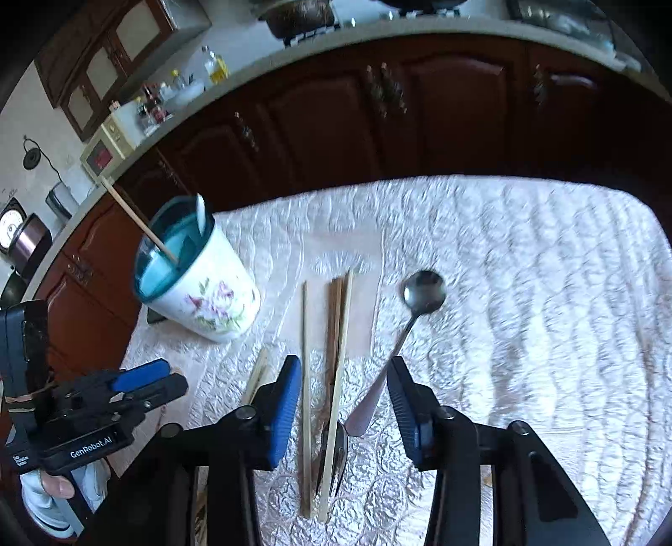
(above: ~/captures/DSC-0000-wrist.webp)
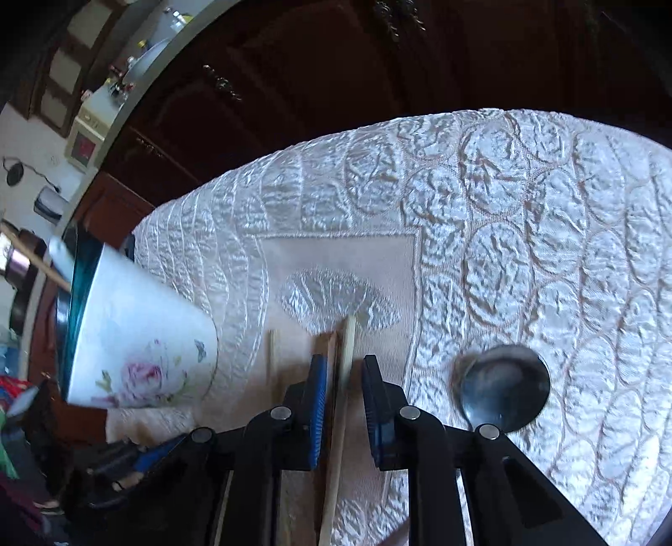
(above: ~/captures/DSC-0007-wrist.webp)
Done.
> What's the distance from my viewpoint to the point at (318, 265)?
14.0cm
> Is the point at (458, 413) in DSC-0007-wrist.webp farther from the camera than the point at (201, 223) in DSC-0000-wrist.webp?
no
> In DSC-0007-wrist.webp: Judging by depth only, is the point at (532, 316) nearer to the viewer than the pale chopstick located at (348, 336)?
yes
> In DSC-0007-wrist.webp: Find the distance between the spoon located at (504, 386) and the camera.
8.5cm
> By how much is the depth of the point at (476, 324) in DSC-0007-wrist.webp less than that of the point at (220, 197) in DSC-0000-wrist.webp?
76.4cm
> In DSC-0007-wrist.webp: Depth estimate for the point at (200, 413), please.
16.8cm
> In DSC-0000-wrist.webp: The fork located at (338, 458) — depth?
17.7cm
